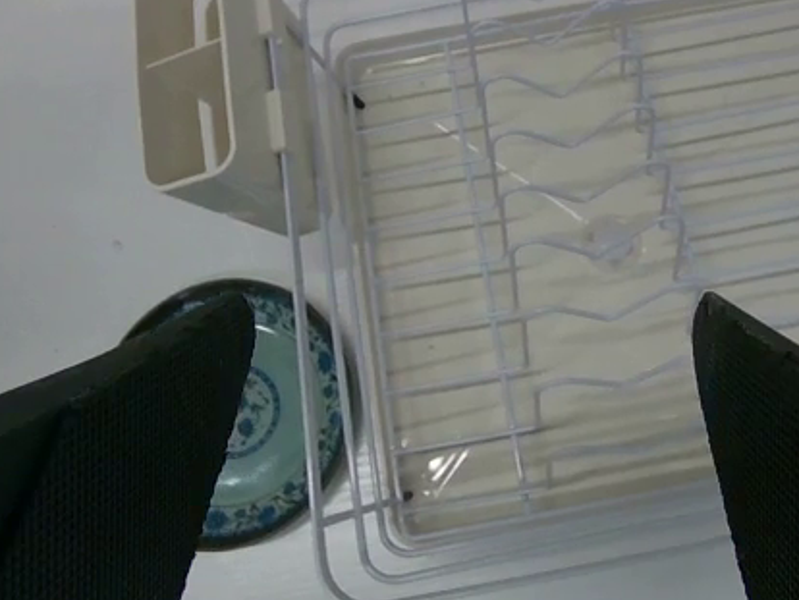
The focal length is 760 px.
How far do the fingertips need to slide left or right to match up with the teal plate near (x=259, y=496)?
Roughly 12.8cm to the left.
How far ahead of your fingertips is the teal plate near (x=259, y=496), counting only the way the gripper faces?
About 6.5cm.
